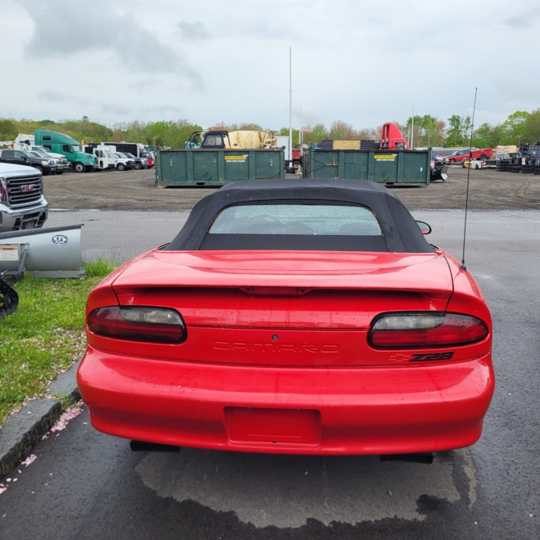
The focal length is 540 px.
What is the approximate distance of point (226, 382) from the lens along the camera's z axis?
228 cm

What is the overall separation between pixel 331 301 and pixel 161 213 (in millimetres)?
14154

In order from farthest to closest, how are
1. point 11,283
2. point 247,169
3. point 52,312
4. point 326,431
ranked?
point 247,169, point 11,283, point 52,312, point 326,431

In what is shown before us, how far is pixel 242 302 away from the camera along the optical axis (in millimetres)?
2322

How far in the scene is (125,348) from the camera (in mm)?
2449

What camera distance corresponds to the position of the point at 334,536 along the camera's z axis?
2.35 meters

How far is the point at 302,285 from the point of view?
7.38 feet

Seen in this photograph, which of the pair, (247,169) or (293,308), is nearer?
(293,308)

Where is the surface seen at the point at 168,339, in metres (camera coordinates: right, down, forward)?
(-0.45, 0.31, 2.38)

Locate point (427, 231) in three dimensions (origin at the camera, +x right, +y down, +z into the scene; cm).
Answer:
(130, -32, 445)

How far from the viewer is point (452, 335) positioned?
2330mm

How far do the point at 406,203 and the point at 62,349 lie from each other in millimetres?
16366

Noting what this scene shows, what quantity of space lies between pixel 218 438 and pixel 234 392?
0.75ft

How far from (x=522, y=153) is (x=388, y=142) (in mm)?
24391

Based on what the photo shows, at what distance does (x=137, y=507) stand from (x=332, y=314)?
1.33 meters

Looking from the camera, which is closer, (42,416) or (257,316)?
(257,316)

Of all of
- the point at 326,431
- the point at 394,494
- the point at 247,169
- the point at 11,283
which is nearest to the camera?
the point at 326,431

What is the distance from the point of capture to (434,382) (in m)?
2.26

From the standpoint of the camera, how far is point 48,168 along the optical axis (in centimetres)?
3934

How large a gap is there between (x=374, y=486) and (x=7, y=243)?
17.3 feet

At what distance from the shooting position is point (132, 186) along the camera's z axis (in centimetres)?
2834

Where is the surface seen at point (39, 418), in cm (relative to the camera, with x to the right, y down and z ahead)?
(-138, 89, 321)

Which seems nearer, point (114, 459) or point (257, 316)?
point (257, 316)
